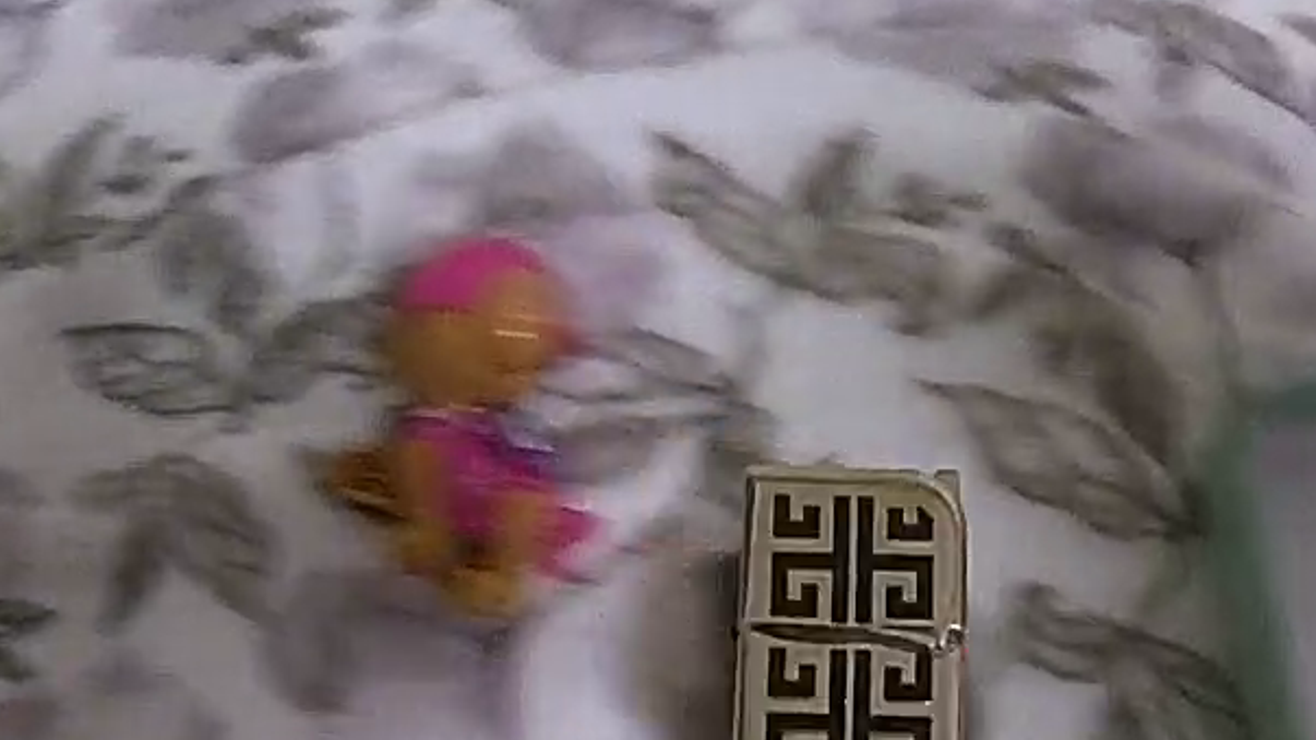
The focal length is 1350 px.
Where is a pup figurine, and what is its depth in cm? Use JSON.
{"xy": [472, 507], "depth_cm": 25.6}
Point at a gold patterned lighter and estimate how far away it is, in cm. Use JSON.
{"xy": [847, 645], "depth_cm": 11.7}
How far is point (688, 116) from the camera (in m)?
0.322
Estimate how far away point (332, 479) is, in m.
0.275
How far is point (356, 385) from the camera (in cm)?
29.0
